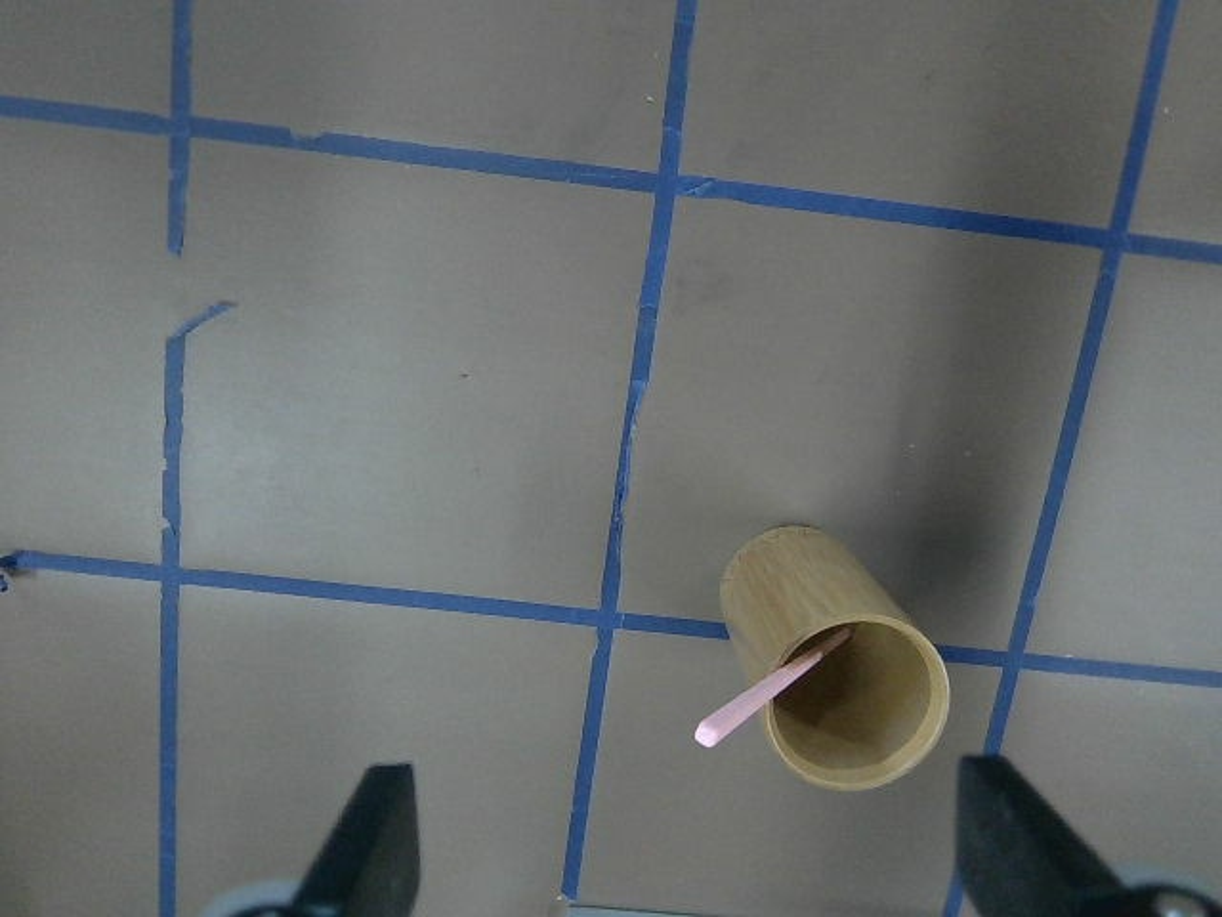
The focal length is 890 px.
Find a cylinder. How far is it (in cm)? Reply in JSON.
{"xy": [860, 721], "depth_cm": 42.5}
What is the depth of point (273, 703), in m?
0.512
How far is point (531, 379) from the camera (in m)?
0.474
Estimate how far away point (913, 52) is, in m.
0.442
